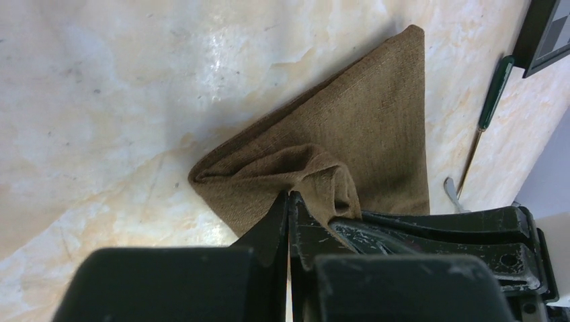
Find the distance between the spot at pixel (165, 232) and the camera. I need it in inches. 6.2 inches
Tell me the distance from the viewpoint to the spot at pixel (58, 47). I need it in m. 0.099 metres
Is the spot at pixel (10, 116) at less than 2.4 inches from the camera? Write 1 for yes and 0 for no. 0
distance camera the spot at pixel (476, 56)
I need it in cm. 26.4 centimetres
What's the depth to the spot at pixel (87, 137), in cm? 11.6 centimetres
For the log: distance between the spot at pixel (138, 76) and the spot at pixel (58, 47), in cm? 2.6 centimetres
